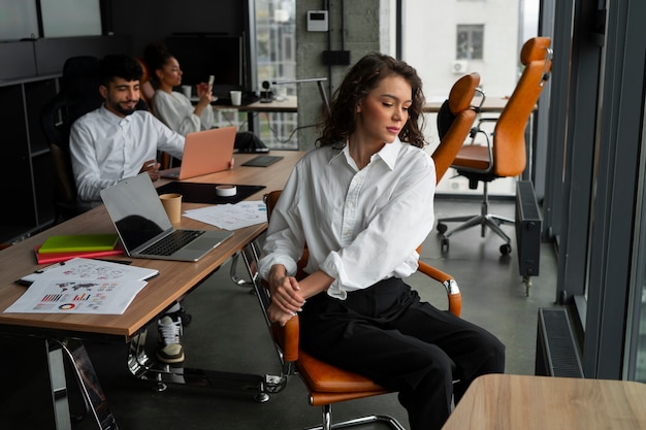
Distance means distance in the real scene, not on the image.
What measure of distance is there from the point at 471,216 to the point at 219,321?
220 cm

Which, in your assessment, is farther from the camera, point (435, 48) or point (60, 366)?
point (435, 48)

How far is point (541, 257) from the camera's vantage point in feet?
15.4

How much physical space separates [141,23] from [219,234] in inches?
186

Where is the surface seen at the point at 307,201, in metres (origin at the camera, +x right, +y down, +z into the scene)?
(-0.05, -0.04, 2.40)

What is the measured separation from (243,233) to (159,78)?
277 centimetres

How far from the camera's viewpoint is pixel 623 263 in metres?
2.25

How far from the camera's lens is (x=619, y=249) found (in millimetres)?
2250

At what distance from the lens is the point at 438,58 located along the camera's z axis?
5.91m

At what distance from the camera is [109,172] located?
3.63 m

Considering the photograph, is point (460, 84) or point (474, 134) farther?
point (474, 134)

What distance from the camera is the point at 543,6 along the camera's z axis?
18.1 ft

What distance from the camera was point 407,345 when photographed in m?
2.11

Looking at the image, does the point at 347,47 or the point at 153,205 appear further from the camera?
the point at 347,47

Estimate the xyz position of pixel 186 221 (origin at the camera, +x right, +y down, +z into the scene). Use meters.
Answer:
(-0.49, 0.02, 2.75)

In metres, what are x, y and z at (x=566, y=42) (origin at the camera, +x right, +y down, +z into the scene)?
(1.43, -1.02, 4.54)

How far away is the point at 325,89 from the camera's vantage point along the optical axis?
534 centimetres

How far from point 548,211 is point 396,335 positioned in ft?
9.88

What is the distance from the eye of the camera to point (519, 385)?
4.67 feet

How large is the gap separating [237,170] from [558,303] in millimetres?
1737

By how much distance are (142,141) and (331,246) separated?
67.8 inches

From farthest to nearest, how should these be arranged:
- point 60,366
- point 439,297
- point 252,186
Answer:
1. point 439,297
2. point 252,186
3. point 60,366

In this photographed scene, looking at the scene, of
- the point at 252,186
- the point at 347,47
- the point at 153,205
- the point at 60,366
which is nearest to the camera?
the point at 60,366
